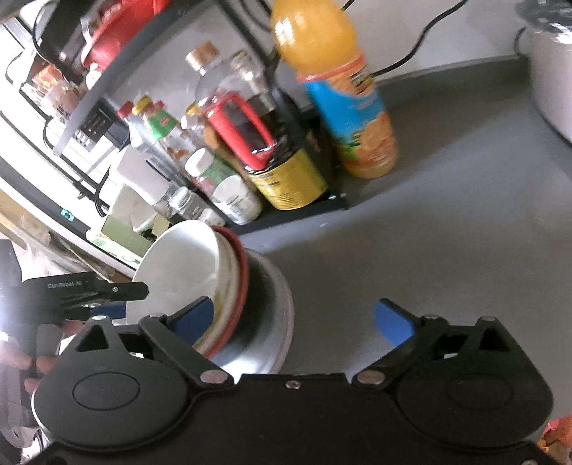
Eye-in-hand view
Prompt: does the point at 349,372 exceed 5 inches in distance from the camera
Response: yes

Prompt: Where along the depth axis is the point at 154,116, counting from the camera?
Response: ~32.4 centimeters

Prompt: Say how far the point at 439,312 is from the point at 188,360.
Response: ~25.7 centimeters

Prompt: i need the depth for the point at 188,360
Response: ~6.1 centimeters

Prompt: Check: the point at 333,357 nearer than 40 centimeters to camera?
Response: yes

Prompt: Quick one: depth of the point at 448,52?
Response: ~32.6 centimeters

